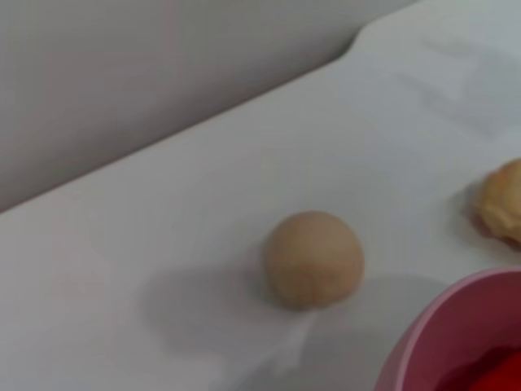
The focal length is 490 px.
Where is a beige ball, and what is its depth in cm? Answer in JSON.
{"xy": [313, 252], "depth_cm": 28.7}
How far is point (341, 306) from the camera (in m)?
0.315
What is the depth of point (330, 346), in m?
0.300
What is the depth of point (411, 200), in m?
0.360
